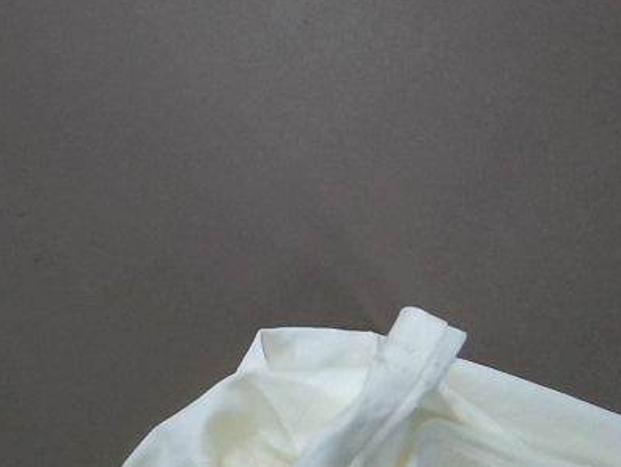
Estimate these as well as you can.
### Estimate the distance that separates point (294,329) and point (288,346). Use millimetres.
About 7 mm, straight-line.

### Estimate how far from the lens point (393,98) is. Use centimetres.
The camera is 29.8 cm from point (393,98).

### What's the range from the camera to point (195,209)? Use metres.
Around 0.299 m.

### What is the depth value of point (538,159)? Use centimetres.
Roughly 29.0 cm.

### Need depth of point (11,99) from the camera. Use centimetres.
The depth is 31.3 cm.

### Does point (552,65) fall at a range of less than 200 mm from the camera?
No

